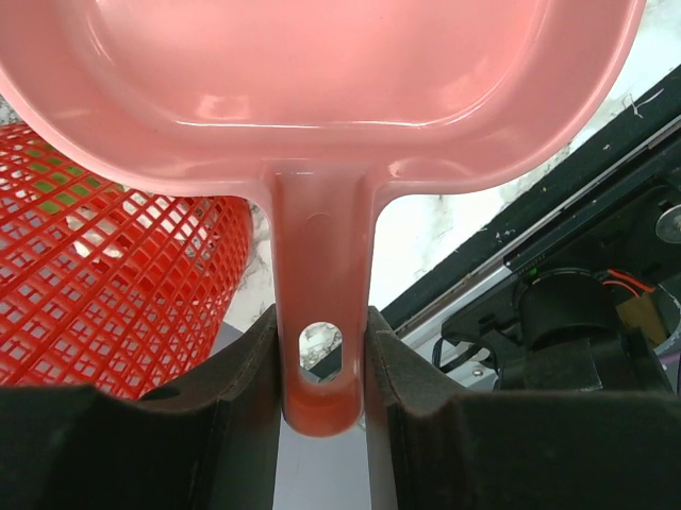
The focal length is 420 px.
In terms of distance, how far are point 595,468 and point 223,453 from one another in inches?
1.99

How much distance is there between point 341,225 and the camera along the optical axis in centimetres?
10.3

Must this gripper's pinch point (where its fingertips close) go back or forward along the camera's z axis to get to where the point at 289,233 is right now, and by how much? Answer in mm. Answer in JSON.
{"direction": "back", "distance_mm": 47}

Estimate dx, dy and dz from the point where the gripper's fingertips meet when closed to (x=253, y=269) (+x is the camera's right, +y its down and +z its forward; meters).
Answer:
(-0.074, -0.010, 0.225)

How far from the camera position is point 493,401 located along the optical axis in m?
0.033

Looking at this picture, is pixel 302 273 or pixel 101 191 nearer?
pixel 302 273

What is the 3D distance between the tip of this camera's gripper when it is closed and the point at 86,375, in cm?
9.7

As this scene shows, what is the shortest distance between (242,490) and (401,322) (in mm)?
322

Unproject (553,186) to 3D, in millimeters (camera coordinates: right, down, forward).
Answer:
(140, -49, 276)

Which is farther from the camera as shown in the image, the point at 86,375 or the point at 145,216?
the point at 145,216

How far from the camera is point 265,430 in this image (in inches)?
3.66

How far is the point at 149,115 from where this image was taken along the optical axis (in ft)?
0.383

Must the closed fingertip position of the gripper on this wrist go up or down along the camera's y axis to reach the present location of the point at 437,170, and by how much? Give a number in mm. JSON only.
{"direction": "up", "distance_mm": 41}

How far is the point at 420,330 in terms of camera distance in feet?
1.254

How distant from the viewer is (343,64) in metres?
0.119

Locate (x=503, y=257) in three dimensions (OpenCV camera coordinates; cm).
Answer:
(12.4, -0.2, 32.1)

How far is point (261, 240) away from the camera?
0.353 metres

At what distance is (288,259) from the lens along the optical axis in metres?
0.105

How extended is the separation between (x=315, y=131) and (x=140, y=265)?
0.422ft

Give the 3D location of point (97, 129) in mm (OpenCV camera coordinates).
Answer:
(-59, -31, 99)

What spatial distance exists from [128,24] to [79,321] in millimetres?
119

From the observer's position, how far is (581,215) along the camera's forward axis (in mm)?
282

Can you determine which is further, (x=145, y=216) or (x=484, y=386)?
(x=484, y=386)

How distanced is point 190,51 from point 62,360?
0.119 m

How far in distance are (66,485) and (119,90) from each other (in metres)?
0.110

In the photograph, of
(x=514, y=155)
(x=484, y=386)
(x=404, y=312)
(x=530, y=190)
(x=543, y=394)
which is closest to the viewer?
(x=543, y=394)

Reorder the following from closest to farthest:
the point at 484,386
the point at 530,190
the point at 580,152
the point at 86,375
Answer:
the point at 86,375 < the point at 580,152 < the point at 530,190 < the point at 484,386
